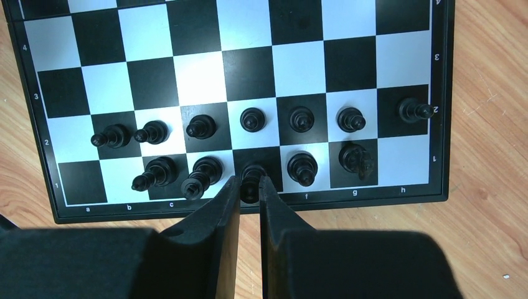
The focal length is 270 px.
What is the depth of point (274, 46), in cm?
16.4
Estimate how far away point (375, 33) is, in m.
0.16
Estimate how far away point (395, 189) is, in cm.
17.6
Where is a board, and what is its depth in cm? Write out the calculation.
Pixel: (129, 62)
Edges: (29, 111), (450, 111)
Apparent span = 450 − 29 = 421 px
Real span ≈ 27.6 cm
Depth = focal length × real span ÷ apparent span = 270 × 27.6 ÷ 421 = 17.7 cm
